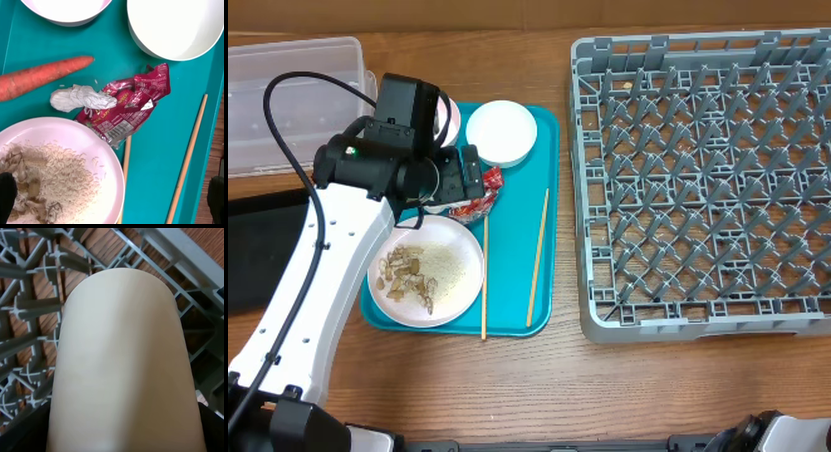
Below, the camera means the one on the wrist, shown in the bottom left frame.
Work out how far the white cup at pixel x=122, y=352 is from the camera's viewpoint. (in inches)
2.8 inches
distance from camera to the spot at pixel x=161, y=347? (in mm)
76 millimetres
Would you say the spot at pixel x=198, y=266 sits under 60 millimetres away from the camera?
nope
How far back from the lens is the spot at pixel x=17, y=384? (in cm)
26.9 centimetres
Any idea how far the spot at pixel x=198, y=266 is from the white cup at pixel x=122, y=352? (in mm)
87 millimetres
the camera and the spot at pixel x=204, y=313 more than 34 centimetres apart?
nope
